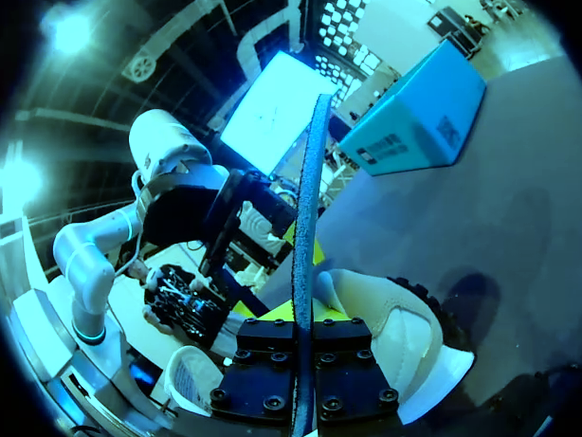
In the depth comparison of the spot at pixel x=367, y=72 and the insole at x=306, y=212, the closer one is the insole at x=306, y=212.
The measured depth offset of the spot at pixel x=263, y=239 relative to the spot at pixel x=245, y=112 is 1557 millimeters.
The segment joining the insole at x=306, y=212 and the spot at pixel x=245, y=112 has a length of 1836 millimeters.
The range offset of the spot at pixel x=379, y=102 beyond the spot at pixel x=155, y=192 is 398 millimeters.
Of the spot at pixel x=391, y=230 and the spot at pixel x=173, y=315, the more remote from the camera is the spot at pixel x=173, y=315.
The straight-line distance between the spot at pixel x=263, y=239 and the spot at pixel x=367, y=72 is 6276 millimeters.
